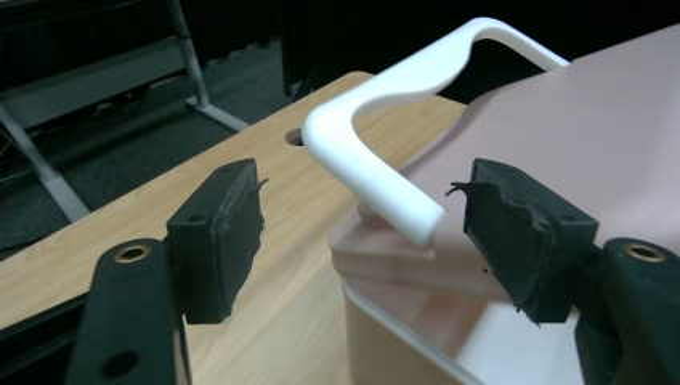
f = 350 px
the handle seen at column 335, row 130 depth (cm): 14
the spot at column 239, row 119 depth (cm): 178
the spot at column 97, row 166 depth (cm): 153
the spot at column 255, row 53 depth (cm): 241
